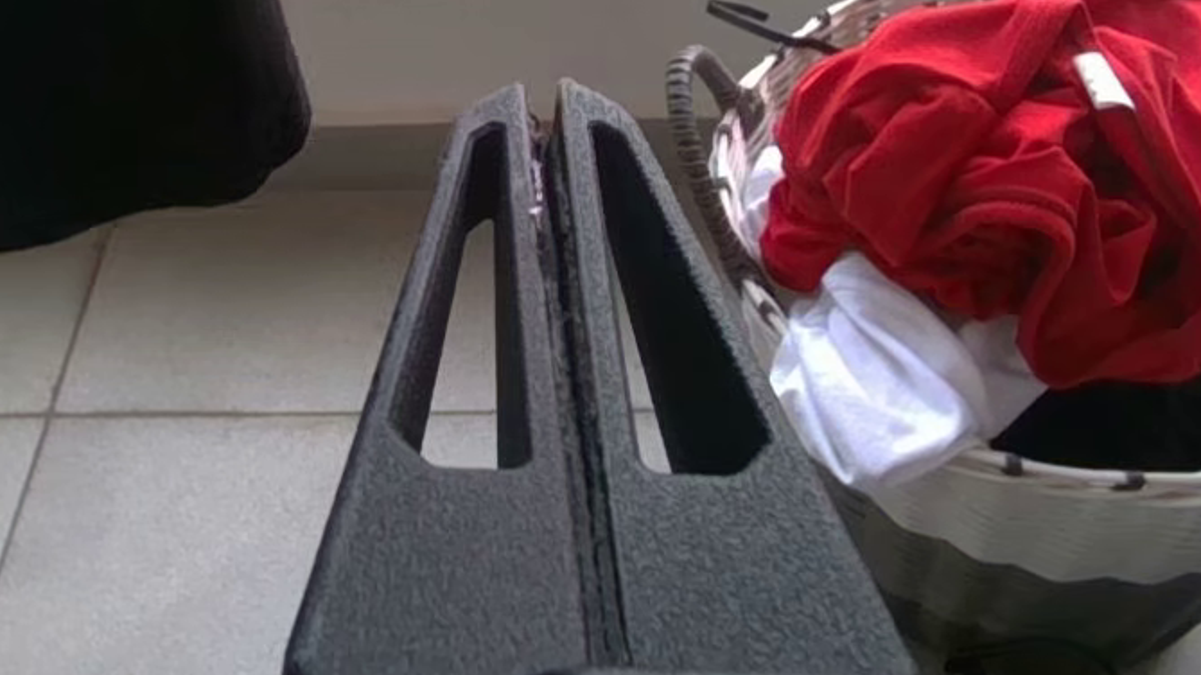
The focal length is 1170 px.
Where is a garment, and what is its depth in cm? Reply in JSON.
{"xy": [1013, 144], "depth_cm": 46.3}
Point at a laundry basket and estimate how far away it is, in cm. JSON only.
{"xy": [1020, 548], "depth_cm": 52.2}
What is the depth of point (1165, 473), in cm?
45.2
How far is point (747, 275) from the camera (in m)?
0.547
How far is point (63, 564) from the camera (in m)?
0.814
